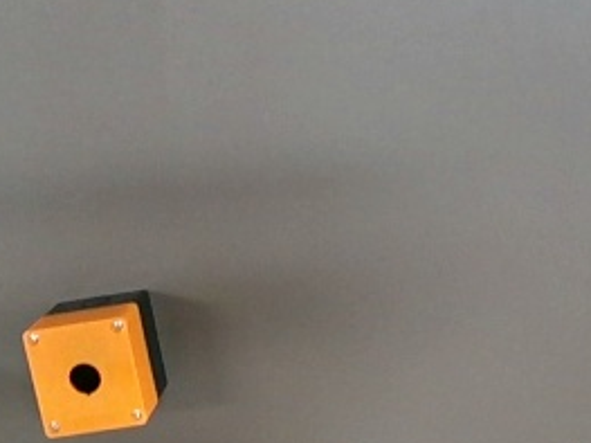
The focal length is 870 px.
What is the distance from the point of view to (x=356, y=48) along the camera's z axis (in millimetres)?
605

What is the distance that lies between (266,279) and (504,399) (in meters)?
0.199

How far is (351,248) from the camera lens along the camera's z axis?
63.8 centimetres

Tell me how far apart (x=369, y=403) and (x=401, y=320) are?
69 mm

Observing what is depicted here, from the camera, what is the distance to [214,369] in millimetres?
669

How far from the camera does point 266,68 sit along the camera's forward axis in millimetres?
615

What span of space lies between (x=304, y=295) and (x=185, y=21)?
21.6cm

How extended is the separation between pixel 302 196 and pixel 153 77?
136mm

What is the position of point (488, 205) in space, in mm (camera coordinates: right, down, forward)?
(140, -12, 621)

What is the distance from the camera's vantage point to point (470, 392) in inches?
25.74

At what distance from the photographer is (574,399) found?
64.7cm

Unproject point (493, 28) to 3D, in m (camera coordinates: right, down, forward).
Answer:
(0.139, -0.136, 0.592)

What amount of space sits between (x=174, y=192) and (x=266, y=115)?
88 millimetres

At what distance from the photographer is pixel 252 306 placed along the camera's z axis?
65.5cm

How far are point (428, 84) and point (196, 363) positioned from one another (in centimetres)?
26.9

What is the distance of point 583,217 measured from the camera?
61.6 cm

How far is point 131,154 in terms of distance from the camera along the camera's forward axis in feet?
2.093

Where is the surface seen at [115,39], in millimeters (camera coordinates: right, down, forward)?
(-126, -130, 620)

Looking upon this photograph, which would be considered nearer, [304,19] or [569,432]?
[304,19]
